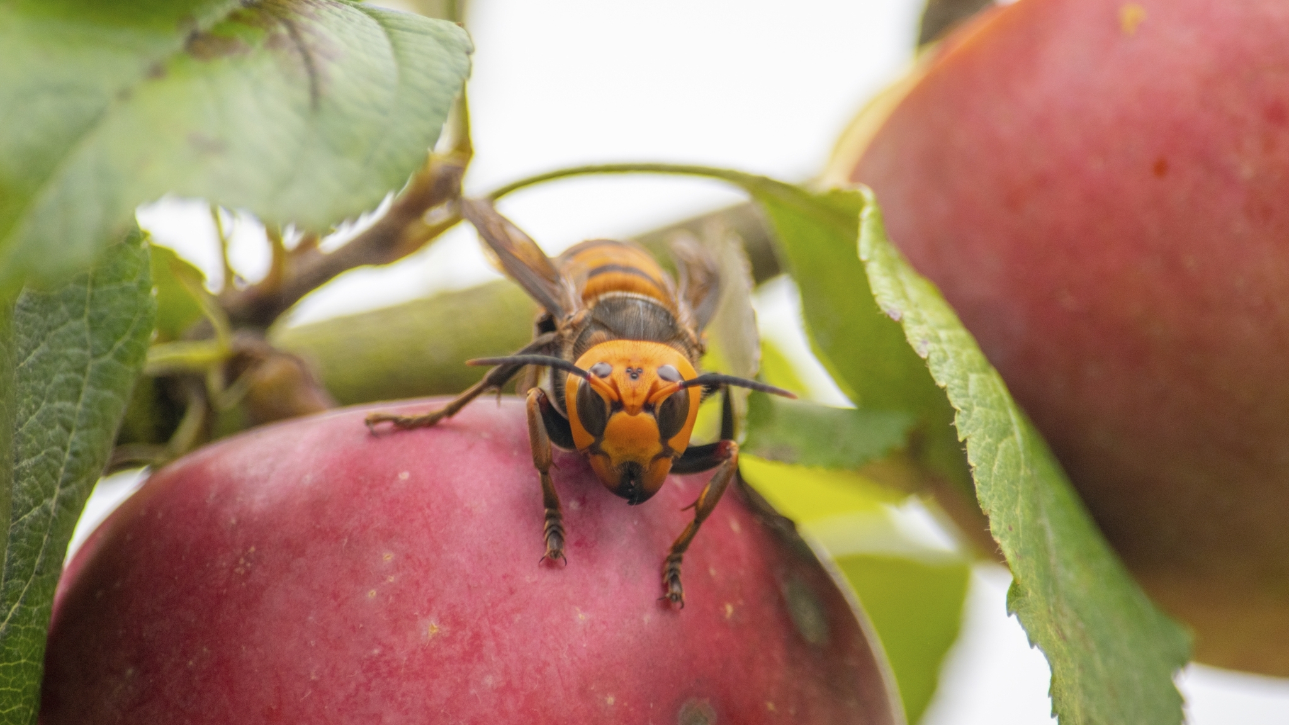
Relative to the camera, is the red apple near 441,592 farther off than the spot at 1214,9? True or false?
false
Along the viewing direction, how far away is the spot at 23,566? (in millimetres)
About 119 millimetres from the camera.
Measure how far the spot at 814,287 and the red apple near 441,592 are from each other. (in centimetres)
approx 6.1 centimetres
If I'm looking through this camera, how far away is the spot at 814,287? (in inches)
Roughly 6.5 inches from the viewpoint.
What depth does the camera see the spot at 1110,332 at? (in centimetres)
Its depth is about 15.0 centimetres.
